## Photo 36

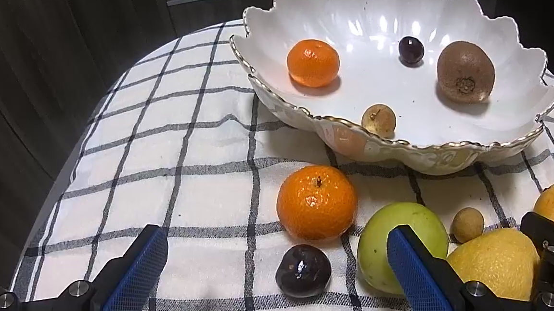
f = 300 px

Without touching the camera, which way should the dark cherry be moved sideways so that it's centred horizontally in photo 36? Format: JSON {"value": "left"}
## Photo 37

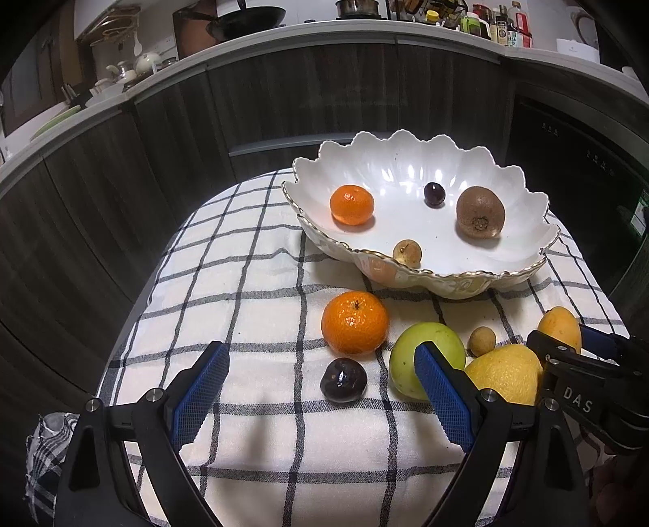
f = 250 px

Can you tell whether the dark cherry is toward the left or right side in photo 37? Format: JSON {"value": "right"}
